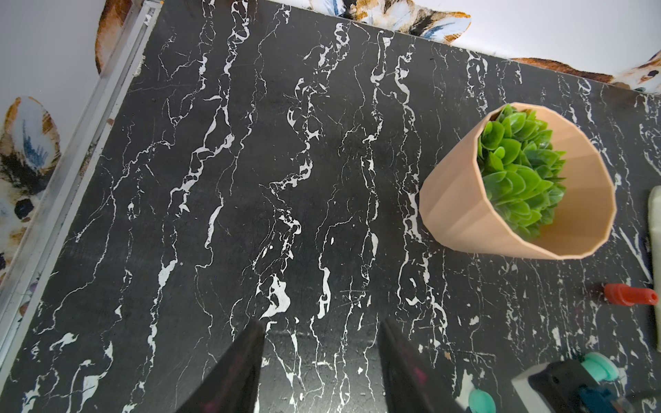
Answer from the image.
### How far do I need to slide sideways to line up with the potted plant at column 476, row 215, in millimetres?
right 131 millimetres

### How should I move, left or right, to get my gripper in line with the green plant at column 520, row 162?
right

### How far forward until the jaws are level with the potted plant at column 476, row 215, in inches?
4.3 inches

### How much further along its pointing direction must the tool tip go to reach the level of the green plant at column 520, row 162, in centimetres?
12.2 centimetres

